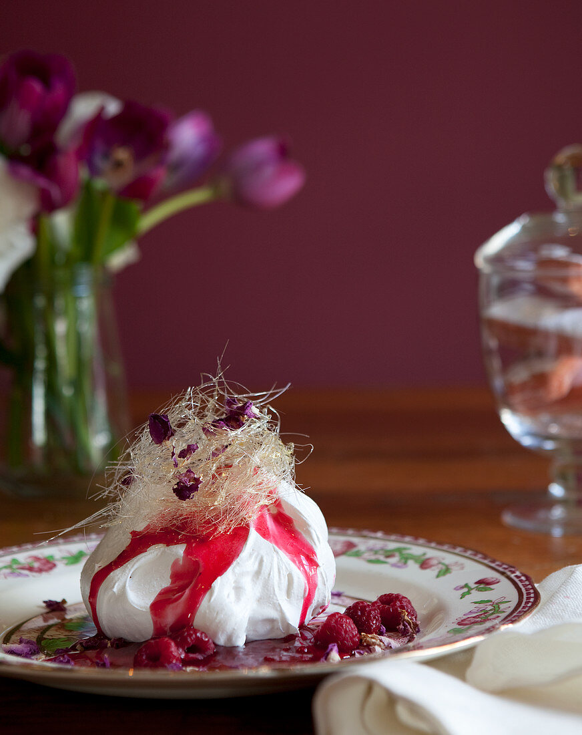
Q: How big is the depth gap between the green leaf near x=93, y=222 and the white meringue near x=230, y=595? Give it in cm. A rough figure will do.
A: Around 37 centimeters
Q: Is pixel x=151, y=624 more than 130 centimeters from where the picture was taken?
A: No
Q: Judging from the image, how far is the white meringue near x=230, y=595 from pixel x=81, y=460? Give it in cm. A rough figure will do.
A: Around 37 centimeters
